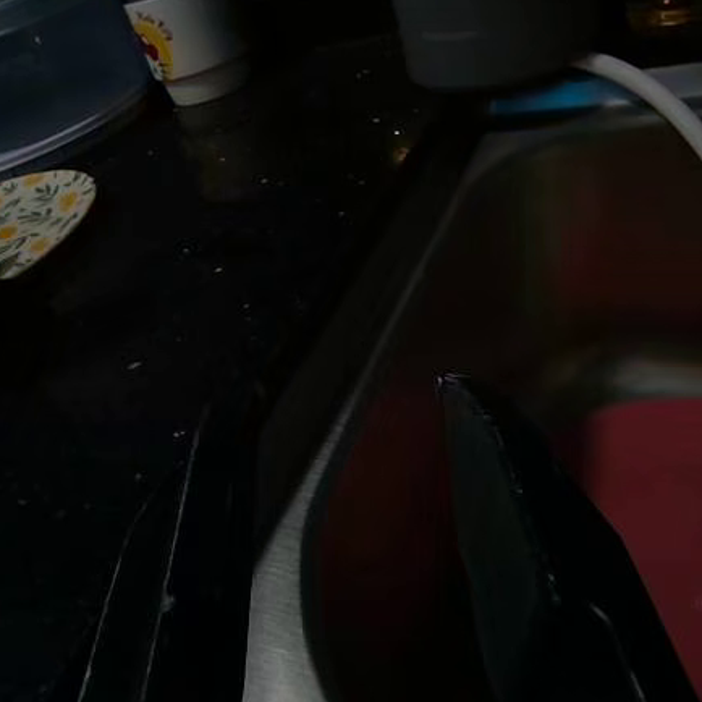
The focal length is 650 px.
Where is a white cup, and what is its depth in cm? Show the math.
Location: (185, 20)
Opposite edges: (147, 57), (239, 22)
Span in the image = √((239 - 147)² + (57 - 22)²) = 98 px
True span ≈ 7.7 cm
Depth = focal length · true span / span in the image = 650 · 7.7 / 98 = 51.1 cm
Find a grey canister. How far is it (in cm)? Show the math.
Location: (494, 4)
Opposite edges: (395, 8), (596, 8)
Span in the image = 596 - 395 = 201 px
True span ≈ 10.9 cm
Depth = focal length · true span / span in the image = 650 · 10.9 / 201 = 35.2 cm
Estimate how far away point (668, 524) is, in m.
0.346
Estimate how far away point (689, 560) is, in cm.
32.8
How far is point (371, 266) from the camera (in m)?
0.278
